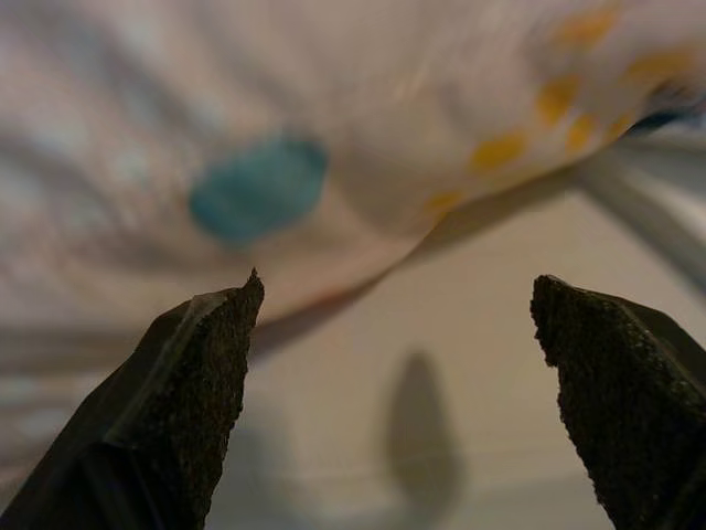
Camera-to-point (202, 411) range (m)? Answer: 0.073 m.
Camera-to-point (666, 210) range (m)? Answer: 0.158 m.
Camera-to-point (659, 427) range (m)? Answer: 0.065 m.
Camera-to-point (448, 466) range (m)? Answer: 0.149 m.
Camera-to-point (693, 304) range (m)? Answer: 0.155 m.
